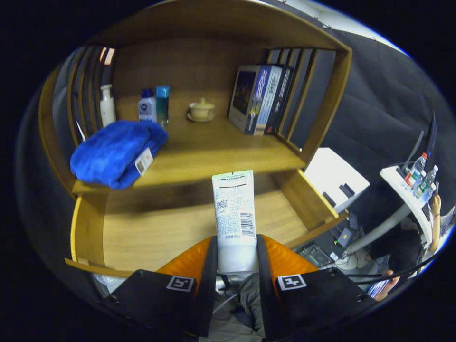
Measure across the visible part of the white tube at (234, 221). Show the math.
Actual size ≈ 3.5 cm
Edges: (216, 223), (255, 220)
Size in pixels = √((255 - 216)² + (223 - 220)²) = 39 px
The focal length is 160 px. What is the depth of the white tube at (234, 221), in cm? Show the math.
Depth = focal length × actual size / size in pixels = 160 × 3.5 / 39 = 14.4 cm
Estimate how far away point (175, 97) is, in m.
0.41
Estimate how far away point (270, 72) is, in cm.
31.3
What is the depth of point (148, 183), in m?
0.27
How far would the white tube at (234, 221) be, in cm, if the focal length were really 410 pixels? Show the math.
Depth = focal length × actual size / size in pixels = 410 × 3.5 / 39 = 36.8 cm
